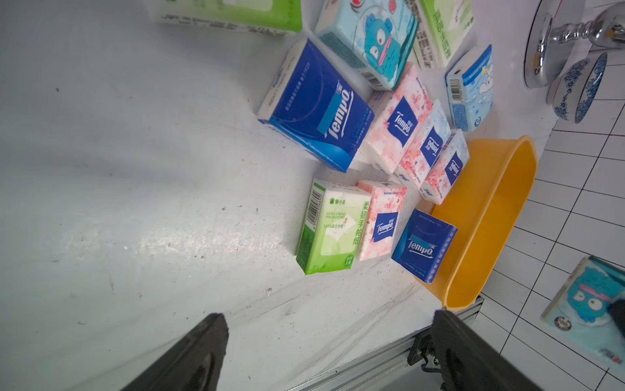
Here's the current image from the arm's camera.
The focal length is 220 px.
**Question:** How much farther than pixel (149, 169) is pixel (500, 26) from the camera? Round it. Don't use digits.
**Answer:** sixteen centimetres

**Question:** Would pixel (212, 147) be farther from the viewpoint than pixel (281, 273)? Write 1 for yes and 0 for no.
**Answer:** 0

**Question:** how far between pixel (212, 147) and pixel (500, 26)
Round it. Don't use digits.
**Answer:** thirty-eight centimetres

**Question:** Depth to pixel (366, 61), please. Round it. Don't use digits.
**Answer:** sixteen centimetres

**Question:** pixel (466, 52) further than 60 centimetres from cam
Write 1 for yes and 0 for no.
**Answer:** 0

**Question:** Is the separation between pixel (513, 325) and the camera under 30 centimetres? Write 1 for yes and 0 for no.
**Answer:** 0

